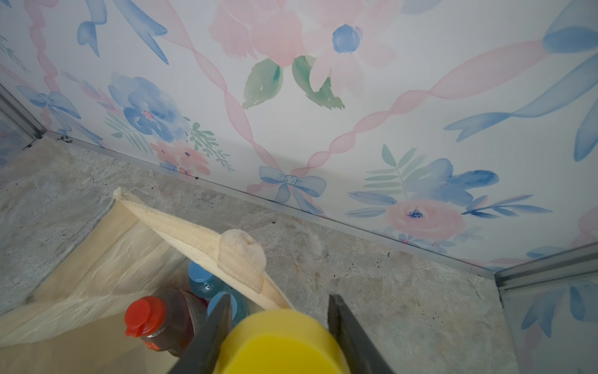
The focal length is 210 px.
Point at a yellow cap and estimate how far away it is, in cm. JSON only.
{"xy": [279, 340], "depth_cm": 6.8}
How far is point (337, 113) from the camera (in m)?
0.310
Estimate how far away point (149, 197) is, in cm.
47.1
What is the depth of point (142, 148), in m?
0.502
